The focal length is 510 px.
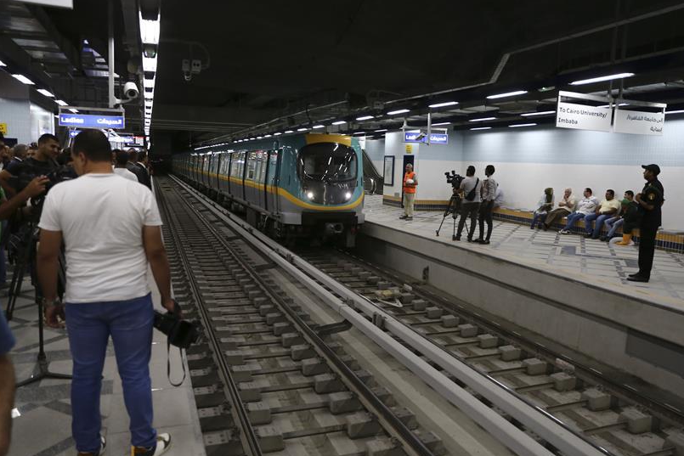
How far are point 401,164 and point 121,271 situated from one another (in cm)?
1729

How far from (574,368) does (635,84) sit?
6.26 metres

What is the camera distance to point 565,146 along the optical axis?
14.7 metres

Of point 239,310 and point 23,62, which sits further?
point 23,62

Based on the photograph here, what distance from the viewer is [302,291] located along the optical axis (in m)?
8.37

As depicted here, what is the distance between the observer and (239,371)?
4803 millimetres

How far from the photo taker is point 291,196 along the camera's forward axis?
36.4 feet

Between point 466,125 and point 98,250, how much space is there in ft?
53.6

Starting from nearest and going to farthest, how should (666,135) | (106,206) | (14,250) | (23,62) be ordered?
(106,206) → (14,250) → (23,62) → (666,135)

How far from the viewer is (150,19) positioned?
21.0 feet

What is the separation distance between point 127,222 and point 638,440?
14.6 feet

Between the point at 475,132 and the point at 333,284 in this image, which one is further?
the point at 475,132

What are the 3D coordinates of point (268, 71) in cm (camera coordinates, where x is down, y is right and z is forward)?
(-396, -187, 1315)

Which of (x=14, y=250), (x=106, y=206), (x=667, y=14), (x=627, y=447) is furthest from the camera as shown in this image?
(x=667, y=14)

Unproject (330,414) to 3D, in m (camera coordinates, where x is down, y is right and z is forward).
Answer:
(1.58, -0.10, 4.31)

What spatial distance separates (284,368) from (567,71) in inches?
287

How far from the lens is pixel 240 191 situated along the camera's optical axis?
1589 cm

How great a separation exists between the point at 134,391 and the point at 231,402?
1.63 meters

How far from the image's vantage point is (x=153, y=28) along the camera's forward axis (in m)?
6.81

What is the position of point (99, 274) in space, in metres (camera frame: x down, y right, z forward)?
(0.24, -1.23, 2.62)

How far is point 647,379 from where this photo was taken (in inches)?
230

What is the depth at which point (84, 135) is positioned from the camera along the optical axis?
275cm

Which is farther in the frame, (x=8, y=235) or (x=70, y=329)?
(x=8, y=235)
